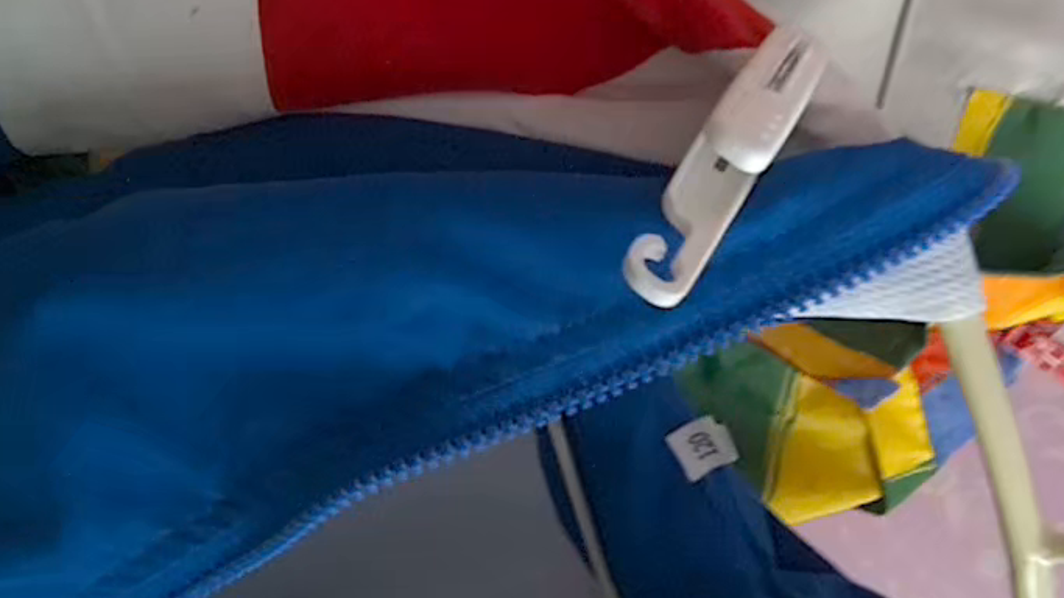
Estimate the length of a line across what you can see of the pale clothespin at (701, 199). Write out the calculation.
Physical span: about 6.1 cm
Edge pixels: (640, 296), (804, 39)
Span in pixels = sqrt((804 - 640)^2 + (296 - 39)^2) = 305 px
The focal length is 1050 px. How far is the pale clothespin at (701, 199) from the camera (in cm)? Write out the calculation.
Depth = focal length * physical span / span in pixels = 1050 * 6.1 / 305 = 21.0 cm
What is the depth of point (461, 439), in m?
0.21
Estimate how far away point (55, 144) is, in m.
0.27
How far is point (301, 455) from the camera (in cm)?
21.7
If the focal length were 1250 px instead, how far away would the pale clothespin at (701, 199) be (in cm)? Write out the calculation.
Depth = focal length * physical span / span in pixels = 1250 * 6.1 / 305 = 25.0 cm
